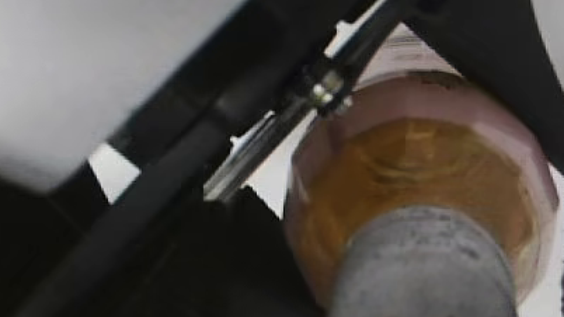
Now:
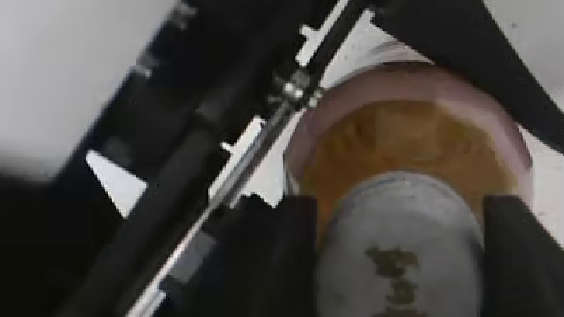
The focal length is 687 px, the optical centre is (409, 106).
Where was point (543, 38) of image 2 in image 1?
[561, 53]
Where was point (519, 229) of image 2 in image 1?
on the gripper
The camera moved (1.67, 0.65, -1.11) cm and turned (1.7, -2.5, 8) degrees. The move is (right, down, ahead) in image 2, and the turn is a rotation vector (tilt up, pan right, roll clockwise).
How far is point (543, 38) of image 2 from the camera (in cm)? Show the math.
Same point in image 1: (561, 53)
Lens distortion: small
With the camera's turn undone = (561, 53) rotated by (-1.7, 2.5, -8) degrees = (585, 50)
Disparity in x = 585 - 543 = 42 px
Pixels from centre = 585 - 409 = 176 px
Depth = (focal length * move right - pixels from centre * move ahead) / disparity = (687 * 1.67 - 176 * (-1.11)) / 42 = (1147.29 - (-195.36)) / 42 = 1342.65 / 42 = 32.0 cm
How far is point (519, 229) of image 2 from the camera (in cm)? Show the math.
Same point in image 1: it moves with the camera, so can't triangulate
Depth: about 10.2 cm
